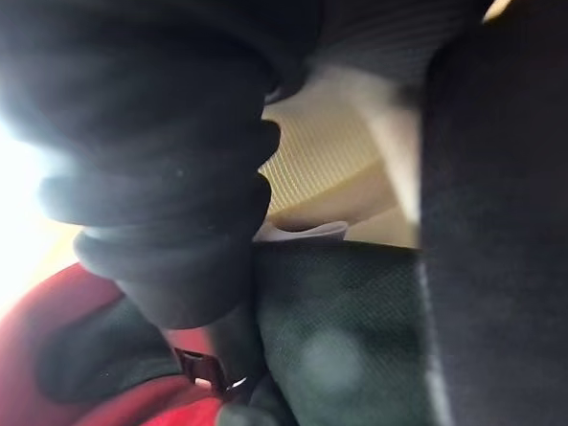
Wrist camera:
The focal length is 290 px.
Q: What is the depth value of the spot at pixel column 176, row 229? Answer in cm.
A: 6.1 cm
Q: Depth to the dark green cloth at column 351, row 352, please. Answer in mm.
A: 64 mm
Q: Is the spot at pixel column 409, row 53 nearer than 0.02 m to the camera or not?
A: no
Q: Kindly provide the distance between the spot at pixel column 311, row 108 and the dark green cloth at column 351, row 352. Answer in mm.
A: 59 mm
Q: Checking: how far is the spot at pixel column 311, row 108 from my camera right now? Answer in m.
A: 0.074 m
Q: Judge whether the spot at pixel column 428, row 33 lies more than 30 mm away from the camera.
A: yes
